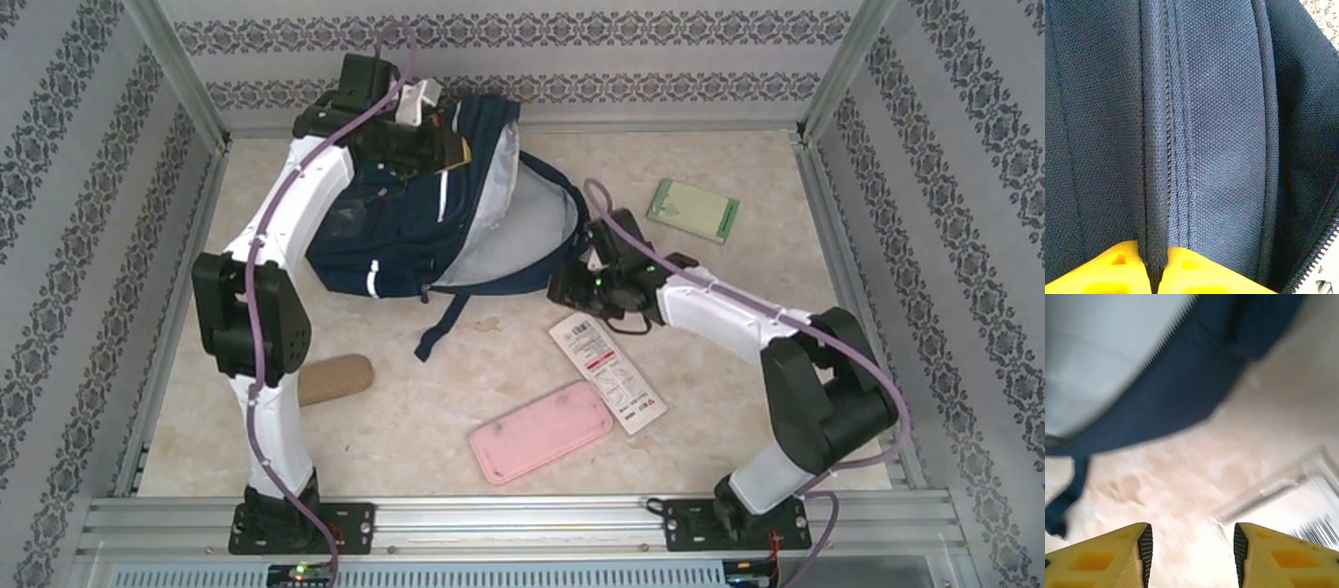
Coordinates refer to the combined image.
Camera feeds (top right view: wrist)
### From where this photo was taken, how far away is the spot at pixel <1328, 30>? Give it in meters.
The range from the camera to the spot at pixel <1328, 30> is 0.693 meters.

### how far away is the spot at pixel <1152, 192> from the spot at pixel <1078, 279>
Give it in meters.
The distance separating the spot at pixel <1078, 279> and the spot at pixel <1152, 192> is roughly 0.025 meters.

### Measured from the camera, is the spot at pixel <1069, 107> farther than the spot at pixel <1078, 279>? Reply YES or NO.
YES

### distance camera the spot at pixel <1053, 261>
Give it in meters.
Seen from the camera, the spot at pixel <1053, 261> lies at a depth of 0.102 meters.

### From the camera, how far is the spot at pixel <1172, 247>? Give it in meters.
The range from the camera to the spot at pixel <1172, 247> is 0.088 meters.

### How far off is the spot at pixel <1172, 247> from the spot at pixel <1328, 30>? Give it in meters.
The distance of the spot at pixel <1328, 30> from the spot at pixel <1172, 247> is about 0.713 meters.

